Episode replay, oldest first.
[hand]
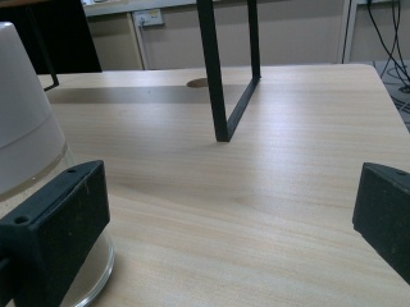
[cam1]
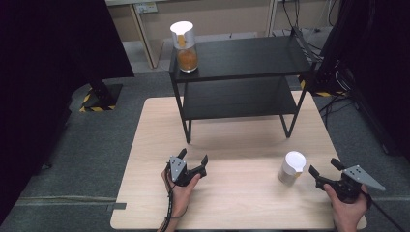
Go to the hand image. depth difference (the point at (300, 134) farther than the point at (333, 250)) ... 4.5 in.
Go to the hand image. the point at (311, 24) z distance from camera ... 50.4 in.
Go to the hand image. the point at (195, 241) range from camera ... 6.9 in.
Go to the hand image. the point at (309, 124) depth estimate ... 11.2 in.
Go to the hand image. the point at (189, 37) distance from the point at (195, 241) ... 58.4 in.
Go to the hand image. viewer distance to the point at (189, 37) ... 58.7 in.
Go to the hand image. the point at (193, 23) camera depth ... 56.8 in.
